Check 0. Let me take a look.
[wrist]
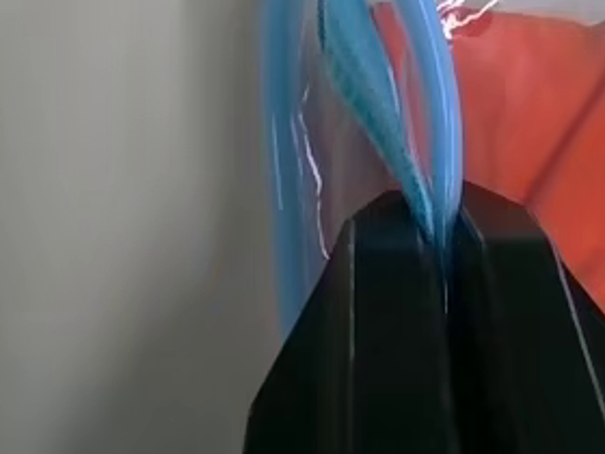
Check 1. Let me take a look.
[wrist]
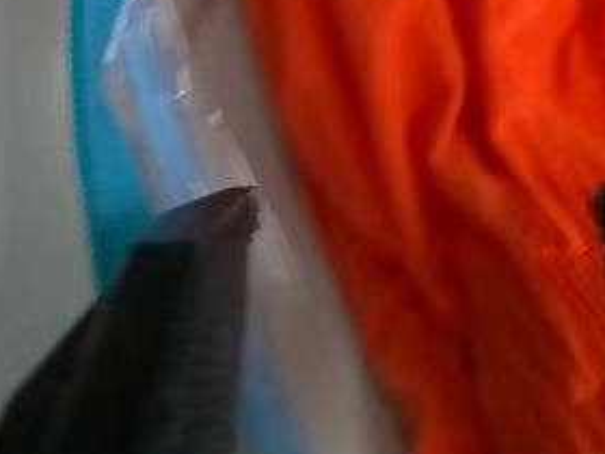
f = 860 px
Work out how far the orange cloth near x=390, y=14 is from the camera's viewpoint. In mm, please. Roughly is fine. 121 millimeters
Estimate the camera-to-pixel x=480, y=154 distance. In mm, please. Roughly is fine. 123 millimeters
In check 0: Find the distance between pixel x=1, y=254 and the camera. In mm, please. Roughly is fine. 113 millimeters
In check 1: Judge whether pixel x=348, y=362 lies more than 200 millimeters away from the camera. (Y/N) N
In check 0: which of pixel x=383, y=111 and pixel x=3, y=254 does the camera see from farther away pixel x=3, y=254
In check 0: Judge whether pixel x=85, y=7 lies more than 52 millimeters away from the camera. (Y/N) Y
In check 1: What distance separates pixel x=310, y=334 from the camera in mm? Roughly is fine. 123 millimeters
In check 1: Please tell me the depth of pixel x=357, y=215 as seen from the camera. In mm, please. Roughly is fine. 122 millimeters
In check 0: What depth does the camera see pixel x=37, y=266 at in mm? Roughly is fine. 114 millimeters
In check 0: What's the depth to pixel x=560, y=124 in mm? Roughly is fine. 115 millimeters
